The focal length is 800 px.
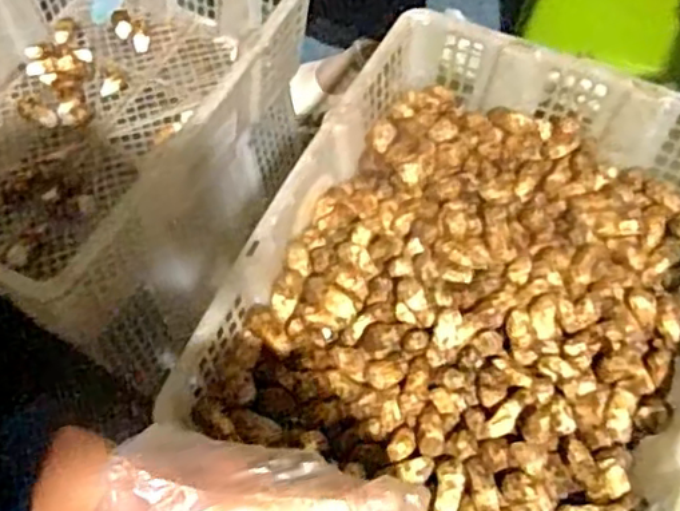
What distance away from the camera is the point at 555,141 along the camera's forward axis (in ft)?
2.552

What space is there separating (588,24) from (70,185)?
0.654 metres

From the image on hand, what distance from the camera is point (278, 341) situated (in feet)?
2.045

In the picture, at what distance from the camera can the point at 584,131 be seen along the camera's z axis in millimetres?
768

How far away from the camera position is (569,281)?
2.219 ft

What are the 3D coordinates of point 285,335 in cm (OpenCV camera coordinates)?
(-4.4, 6.2, 63.0)

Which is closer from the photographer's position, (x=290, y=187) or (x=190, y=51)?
(x=290, y=187)

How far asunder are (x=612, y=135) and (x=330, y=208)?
0.278m

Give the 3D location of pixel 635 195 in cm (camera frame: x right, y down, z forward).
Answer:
(27.0, -5.5, 75.4)

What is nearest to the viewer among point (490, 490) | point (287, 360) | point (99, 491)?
point (99, 491)

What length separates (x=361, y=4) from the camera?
1087 mm

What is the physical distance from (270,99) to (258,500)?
2.143 feet

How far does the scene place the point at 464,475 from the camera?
578mm

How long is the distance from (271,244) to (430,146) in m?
0.209

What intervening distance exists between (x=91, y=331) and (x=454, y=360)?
31.6 cm

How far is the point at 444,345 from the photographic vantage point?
2.023 feet

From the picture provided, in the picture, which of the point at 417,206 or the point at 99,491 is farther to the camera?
the point at 417,206

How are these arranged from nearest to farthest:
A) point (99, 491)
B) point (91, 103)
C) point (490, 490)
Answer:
point (99, 491)
point (490, 490)
point (91, 103)

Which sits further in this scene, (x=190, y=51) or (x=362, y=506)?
(x=190, y=51)

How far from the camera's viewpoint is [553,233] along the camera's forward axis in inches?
28.08

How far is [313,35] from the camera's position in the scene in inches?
44.71

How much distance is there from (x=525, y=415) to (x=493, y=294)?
0.108 metres

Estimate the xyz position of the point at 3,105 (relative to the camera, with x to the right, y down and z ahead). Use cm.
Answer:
(-38.5, -17.2, 89.4)
